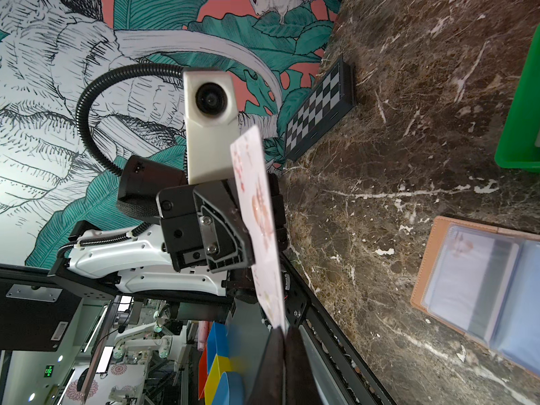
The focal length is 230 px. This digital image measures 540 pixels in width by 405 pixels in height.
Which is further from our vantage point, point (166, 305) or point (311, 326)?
point (166, 305)

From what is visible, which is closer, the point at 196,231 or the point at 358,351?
the point at 196,231

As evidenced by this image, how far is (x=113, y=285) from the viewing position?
0.41 meters

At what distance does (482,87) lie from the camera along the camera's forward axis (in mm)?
258

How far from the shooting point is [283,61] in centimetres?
71.1

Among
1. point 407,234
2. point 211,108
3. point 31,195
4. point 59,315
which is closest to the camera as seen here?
point 211,108

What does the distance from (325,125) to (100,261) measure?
494 millimetres

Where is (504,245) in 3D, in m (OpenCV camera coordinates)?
(0.216, 0.037, 0.194)

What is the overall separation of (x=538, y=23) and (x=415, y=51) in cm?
15.7

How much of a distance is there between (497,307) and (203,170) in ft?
0.92

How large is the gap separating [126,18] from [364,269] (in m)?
0.74

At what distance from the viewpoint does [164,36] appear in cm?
60.7

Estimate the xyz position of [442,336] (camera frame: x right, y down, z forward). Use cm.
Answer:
(18.4, 13.4, 22.5)

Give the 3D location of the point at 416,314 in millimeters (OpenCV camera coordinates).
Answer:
(175, 125, 255)

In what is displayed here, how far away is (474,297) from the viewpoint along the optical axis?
0.20 metres

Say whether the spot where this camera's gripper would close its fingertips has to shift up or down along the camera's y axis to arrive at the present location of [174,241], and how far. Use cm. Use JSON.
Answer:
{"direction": "up", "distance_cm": 2.4}

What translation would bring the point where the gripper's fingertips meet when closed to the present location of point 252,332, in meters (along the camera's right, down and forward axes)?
(-0.050, 0.281, 0.524)

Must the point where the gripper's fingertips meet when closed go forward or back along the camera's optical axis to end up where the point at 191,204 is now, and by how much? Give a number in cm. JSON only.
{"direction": "forward", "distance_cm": 8.6}

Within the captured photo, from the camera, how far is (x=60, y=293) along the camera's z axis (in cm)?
74.8

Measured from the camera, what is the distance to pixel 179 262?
192mm

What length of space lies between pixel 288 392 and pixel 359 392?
32.2 centimetres

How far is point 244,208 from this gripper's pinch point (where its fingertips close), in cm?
5.9

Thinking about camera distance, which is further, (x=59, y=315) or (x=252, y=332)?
(x=59, y=315)

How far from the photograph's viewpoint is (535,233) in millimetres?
185

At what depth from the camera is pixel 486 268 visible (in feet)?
0.66

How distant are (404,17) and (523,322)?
0.48 m

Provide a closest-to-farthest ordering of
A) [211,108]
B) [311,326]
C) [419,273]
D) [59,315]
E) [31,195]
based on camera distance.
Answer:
[211,108]
[419,273]
[311,326]
[31,195]
[59,315]
